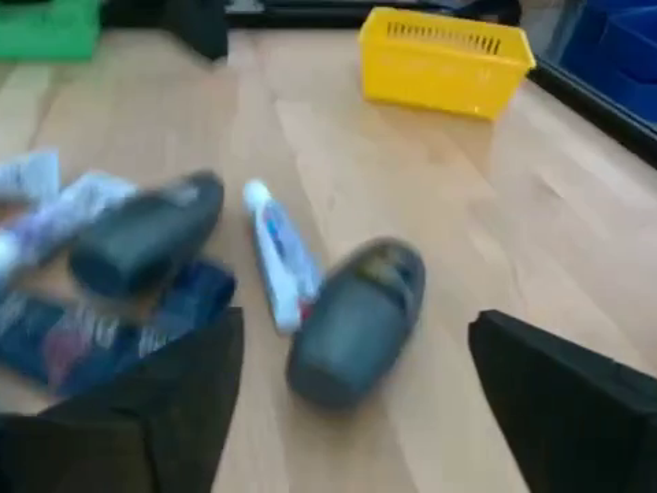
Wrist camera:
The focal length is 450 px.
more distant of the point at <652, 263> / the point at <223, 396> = The point at <652, 263>.
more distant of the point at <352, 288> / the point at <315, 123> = The point at <315, 123>.
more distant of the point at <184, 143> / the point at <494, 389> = The point at <184, 143>.
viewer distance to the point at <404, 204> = 31.0 centimeters.
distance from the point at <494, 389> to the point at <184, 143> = 31.1 centimeters.
